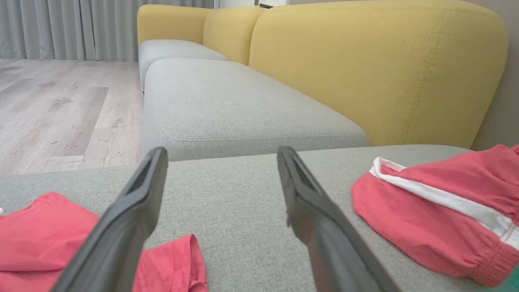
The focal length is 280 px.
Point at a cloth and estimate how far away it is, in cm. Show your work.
Pixel: (460, 207)
Edge pixels: (464, 153), (481, 283)
Apparent size = √((481 - 464)² + (283 - 153)²) = 131 px
Physical size ≈ 11.6 cm
Depth = focal length · physical size / apparent size = 280 · 11.6 / 131 = 24.8 cm
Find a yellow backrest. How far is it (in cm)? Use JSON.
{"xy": [397, 60], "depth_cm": 71.0}
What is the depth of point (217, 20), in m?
2.224
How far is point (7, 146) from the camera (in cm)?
117.6
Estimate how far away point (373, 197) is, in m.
0.302
